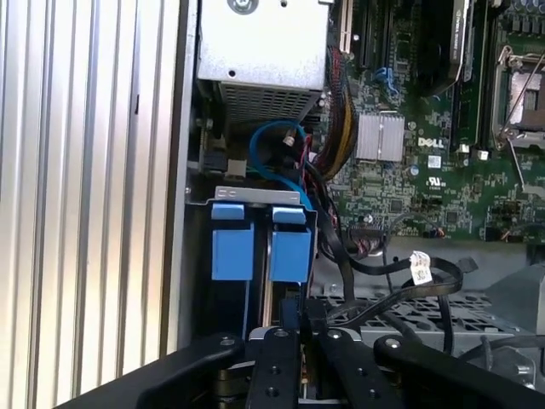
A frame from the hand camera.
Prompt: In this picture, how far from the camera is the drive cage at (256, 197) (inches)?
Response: 6.9

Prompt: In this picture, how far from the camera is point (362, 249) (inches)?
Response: 12.3

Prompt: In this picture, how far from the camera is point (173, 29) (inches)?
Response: 12.5

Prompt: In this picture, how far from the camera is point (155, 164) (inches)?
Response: 12.6

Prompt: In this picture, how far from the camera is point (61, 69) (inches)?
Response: 12.1

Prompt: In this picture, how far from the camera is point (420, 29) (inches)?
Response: 11.9

